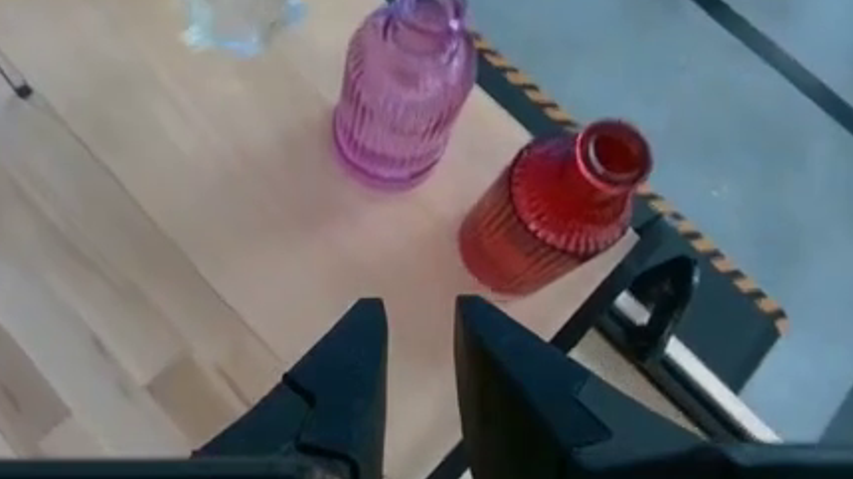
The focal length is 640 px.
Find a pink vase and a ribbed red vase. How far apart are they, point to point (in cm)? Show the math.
Pink vase: at (412, 52), depth ~ 26.6 cm
Ribbed red vase: at (549, 215), depth ~ 26.7 cm
Difference across the image ~ 8.8 cm
Depth difference = 26.7 - 26.6 = 0.1 cm
Distance = sqrt(difference across the image**2 + depth difference**2) = sqrt(8.8**2 + 0.1**2) = 8.8 cm
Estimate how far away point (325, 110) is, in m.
0.376
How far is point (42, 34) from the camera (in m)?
0.371
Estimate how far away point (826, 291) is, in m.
1.480
